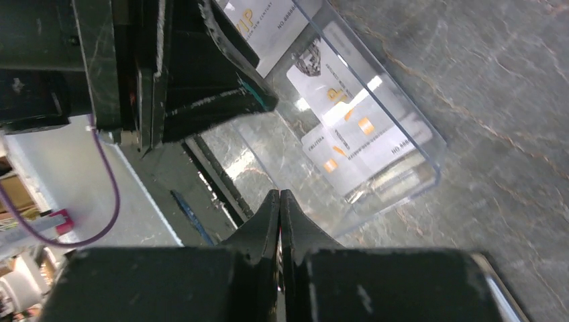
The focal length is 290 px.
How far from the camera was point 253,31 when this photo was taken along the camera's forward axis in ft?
0.730

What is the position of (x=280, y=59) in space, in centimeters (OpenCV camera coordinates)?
(-0.2, -8.7, 24.4)

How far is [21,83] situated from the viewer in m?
0.270

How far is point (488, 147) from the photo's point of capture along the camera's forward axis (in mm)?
184

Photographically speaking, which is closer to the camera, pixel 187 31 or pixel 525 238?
pixel 187 31

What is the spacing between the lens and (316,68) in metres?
0.228

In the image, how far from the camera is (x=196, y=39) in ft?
0.391

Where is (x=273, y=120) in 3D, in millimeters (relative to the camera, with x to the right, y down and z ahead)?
(-9, -38, 266)

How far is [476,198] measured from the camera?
19.6 cm

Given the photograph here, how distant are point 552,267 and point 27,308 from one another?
1.085m

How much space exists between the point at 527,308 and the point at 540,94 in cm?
14.6

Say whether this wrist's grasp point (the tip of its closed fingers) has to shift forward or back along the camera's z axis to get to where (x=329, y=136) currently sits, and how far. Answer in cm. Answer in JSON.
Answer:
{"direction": "forward", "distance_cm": 8.5}

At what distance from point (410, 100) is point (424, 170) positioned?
0.167ft

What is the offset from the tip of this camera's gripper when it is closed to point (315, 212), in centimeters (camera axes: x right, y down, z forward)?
(3.2, 3.0, 12.2)

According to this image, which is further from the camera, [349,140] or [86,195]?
[86,195]

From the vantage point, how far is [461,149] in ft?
0.629

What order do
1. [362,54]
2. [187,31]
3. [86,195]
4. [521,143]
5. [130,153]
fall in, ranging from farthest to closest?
1. [86,195]
2. [130,153]
3. [362,54]
4. [521,143]
5. [187,31]

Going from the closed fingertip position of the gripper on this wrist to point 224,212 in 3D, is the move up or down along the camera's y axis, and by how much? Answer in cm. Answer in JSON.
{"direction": "down", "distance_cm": 4.3}

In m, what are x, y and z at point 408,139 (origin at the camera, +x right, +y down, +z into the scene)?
(0.089, -0.016, 0.206)

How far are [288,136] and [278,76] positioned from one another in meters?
0.053

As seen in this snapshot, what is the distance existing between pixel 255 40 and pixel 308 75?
49mm

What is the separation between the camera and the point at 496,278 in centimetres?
20.0

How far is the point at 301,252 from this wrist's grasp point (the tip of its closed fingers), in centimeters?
7.6

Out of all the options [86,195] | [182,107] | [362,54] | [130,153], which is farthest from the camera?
[86,195]

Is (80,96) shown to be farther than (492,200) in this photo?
Yes

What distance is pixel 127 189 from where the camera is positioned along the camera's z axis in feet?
1.443

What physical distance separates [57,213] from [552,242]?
0.764m
